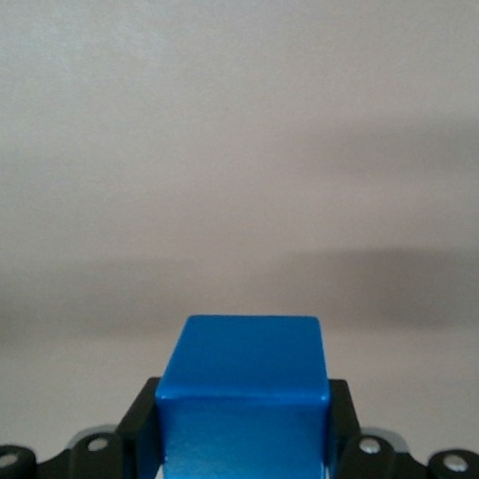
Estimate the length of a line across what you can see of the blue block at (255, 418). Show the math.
True size ~ 4.8 cm
Edges: (159, 418), (326, 418)
Size in pixels = 326 - 159 = 167 px
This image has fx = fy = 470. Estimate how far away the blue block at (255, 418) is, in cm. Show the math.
Distance from the camera = focal length * true size / size in pixels = 470 * 4.8 / 167 = 13.5 cm
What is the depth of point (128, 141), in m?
0.302
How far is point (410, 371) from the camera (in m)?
0.345
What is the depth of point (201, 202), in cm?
31.2
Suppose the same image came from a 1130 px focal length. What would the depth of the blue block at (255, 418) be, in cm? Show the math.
Distance from the camera = focal length * true size / size in pixels = 1130 * 4.8 / 167 = 32.5 cm
